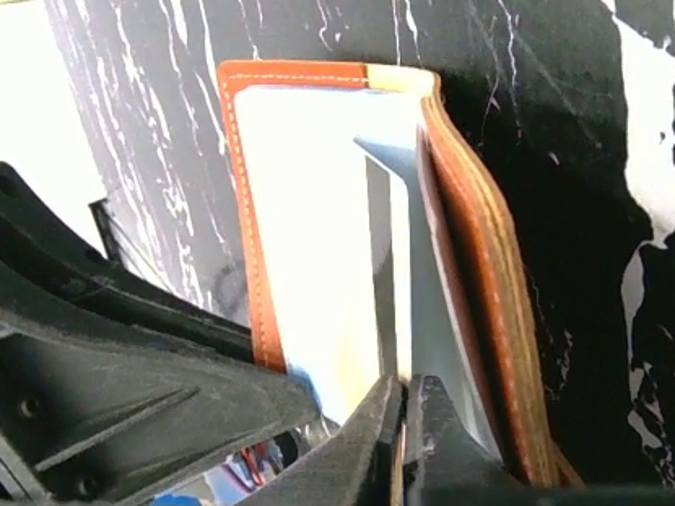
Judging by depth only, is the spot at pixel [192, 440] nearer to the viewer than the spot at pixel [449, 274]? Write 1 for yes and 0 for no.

0

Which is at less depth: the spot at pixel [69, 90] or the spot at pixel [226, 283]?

The spot at pixel [226, 283]

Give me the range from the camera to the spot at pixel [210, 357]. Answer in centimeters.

About 20.6 centimetres

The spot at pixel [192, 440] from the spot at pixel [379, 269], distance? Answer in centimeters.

About 9.4 centimetres

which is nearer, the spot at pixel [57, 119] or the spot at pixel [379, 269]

The spot at pixel [379, 269]

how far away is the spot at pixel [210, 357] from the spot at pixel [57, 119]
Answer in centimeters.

About 51.8 centimetres

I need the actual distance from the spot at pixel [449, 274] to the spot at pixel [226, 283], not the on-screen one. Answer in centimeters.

About 23.8 centimetres

